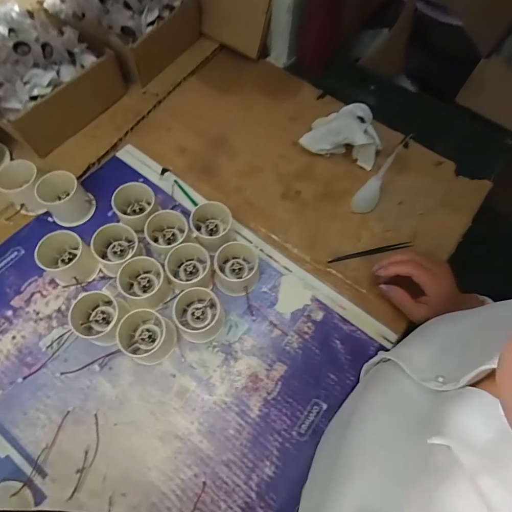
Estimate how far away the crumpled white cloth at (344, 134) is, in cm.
50.4
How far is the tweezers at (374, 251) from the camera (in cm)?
44.7
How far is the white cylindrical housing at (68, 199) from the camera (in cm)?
42.8
